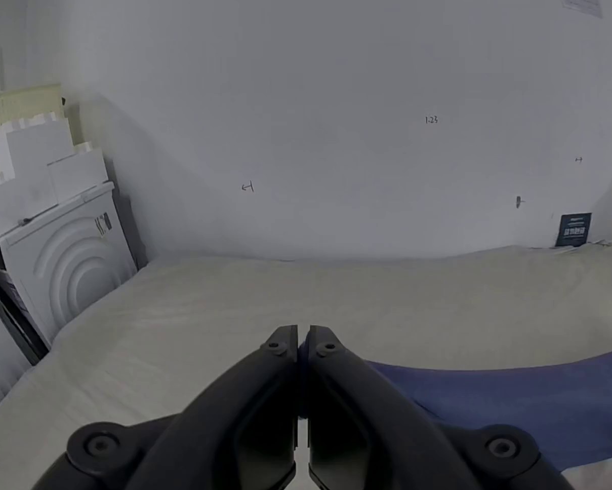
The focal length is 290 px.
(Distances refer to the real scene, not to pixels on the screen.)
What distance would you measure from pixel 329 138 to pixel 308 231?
34.6cm

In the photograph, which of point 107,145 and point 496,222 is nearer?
point 496,222

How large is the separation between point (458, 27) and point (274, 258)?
40.89 inches

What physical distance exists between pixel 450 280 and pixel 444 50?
0.70 metres

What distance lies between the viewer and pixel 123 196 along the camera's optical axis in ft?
3.84

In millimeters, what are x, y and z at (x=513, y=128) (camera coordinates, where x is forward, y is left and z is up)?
(720, -680, 351)

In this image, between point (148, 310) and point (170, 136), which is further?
point (170, 136)

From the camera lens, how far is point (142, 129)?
98.7 cm

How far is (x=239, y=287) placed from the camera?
89.5cm

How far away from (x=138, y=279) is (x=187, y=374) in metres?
0.52

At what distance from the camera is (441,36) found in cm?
64.0

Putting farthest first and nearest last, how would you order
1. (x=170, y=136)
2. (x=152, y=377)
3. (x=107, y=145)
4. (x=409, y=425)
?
1. (x=107, y=145)
2. (x=170, y=136)
3. (x=152, y=377)
4. (x=409, y=425)

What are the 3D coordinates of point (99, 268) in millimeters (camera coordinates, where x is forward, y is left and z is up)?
(955, 814, -122)

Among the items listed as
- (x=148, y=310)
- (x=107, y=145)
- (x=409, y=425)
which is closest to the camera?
(x=409, y=425)

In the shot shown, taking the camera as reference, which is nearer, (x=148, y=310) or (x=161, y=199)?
(x=148, y=310)

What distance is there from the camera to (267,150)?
93.0cm

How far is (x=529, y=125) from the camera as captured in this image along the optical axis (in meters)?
0.70

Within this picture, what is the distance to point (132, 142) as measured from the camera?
102.5cm

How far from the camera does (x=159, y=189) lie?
1103mm

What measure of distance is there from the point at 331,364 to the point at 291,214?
0.95 metres

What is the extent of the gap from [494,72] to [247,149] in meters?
0.87

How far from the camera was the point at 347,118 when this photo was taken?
828 mm

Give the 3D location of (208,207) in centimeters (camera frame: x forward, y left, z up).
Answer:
(108.6, 38.5, 14.2)
